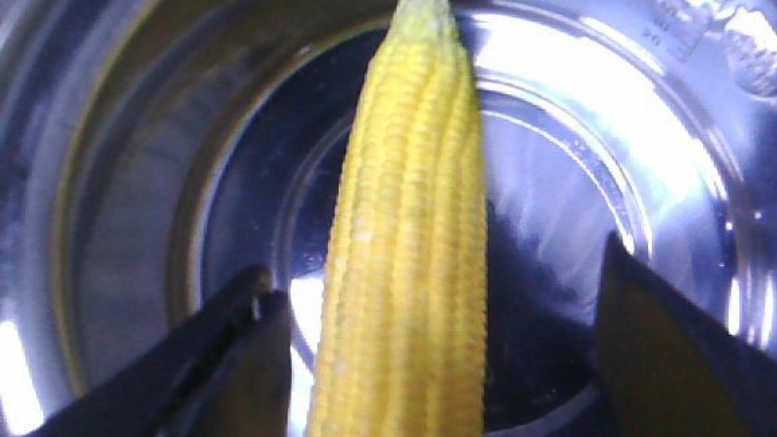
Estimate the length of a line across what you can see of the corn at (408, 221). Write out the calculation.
Actual span ≈ 4.1 cm
Edge pixels: (334, 219), (485, 225)
Apparent span = √((485 − 334)² + (225 − 219)²) = 151 px
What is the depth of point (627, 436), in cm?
10.4
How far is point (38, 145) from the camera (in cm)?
16.0
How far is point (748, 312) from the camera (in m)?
0.21
